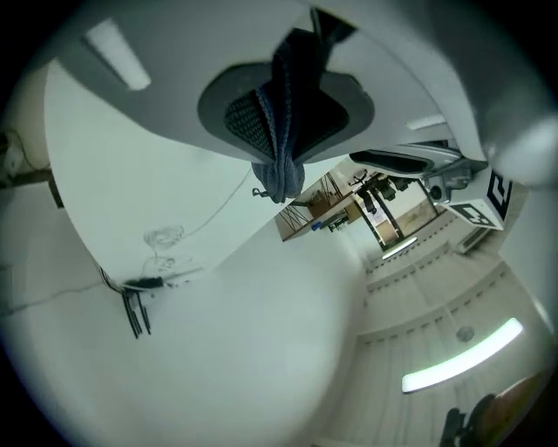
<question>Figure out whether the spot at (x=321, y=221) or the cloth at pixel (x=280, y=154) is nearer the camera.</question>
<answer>the cloth at pixel (x=280, y=154)</answer>
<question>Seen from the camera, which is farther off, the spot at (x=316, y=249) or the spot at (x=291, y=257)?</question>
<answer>the spot at (x=316, y=249)</answer>
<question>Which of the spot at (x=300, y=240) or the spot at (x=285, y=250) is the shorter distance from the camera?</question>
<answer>the spot at (x=285, y=250)</answer>
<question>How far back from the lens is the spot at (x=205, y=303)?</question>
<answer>0.72 metres</answer>
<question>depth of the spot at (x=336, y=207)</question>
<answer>1.41 metres</answer>
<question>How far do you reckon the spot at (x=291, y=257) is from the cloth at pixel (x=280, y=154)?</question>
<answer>1.56 metres</answer>
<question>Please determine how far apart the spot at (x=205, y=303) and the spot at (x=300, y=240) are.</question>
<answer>1.49 metres</answer>
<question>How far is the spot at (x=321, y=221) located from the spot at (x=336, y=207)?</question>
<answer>0.40 metres</answer>
